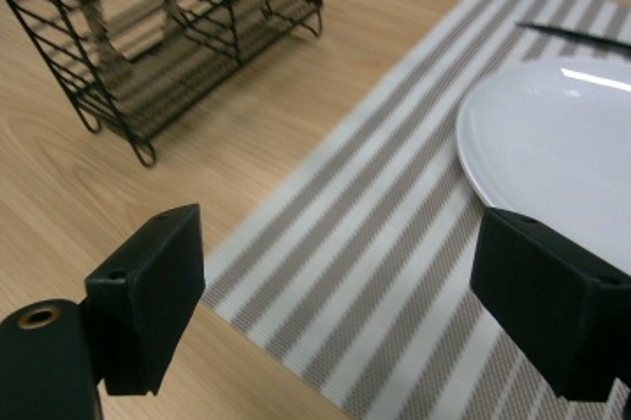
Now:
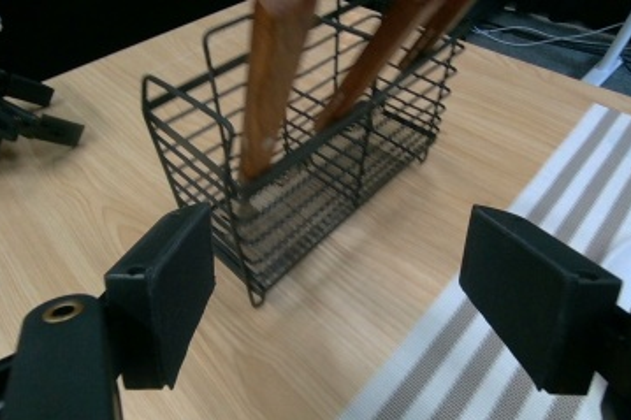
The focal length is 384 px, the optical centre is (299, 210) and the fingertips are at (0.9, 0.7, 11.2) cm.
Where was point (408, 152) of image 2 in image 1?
[291, 21]
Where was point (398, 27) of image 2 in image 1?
out of view
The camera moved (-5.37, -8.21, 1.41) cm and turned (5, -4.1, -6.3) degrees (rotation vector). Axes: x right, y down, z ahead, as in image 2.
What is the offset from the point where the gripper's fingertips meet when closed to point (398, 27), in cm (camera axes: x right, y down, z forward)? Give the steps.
Same point in image 1: out of view, so can't triangulate
Estimated depth ≈ 12.9 cm
Right of the camera = (x − centre x) × depth / focal length = (398 − 299) × 12.9 / 384 = 3.3 cm
Down from the camera = (y − centre y) × depth / focal length = (27 − 210) × 12.9 / 384 = -6.1 cm
From the fingertips = (right, down, depth) − fingertips = (3.3, -6.1, 12.9) − (0.9, 0.7, 11.2) = (2.4, -6.8, 1.7) cm
Is that point where the fingertips would close? no
